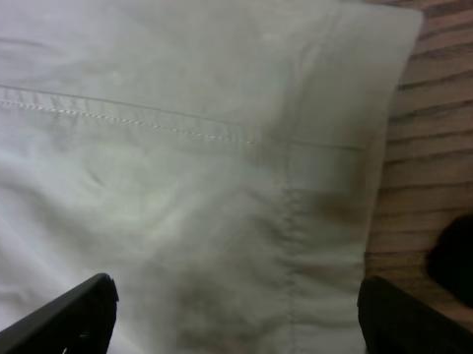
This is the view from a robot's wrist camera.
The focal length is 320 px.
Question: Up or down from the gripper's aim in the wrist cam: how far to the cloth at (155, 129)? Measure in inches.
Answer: 1.1 in up.

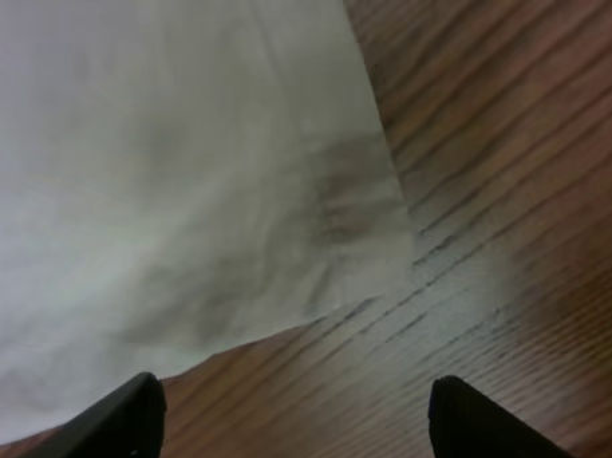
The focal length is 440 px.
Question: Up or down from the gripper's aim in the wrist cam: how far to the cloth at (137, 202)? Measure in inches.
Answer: 0.7 in up.

